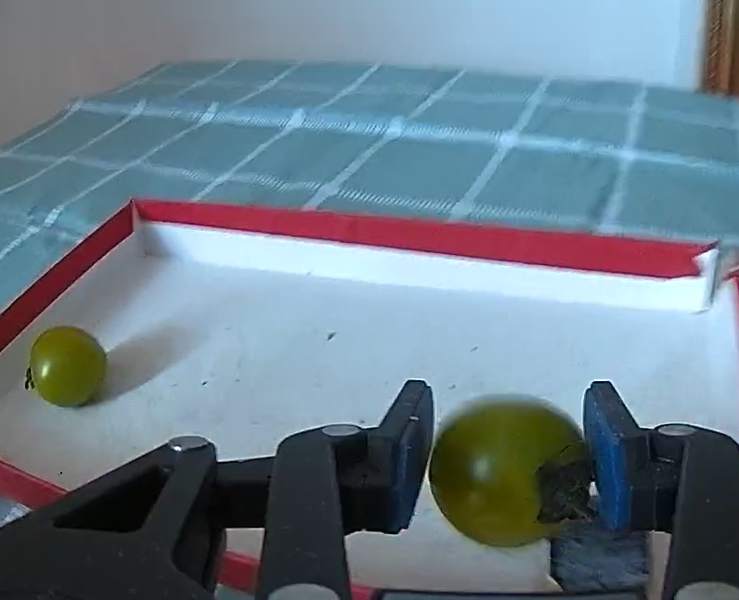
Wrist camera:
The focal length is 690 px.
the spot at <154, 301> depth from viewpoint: 35.2 centimeters
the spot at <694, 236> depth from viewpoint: 36.5 centimeters
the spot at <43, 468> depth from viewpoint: 25.8 centimeters
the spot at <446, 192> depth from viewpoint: 43.6 centimeters
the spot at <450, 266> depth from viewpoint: 33.2 centimeters
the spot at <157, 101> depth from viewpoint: 64.6 centimeters
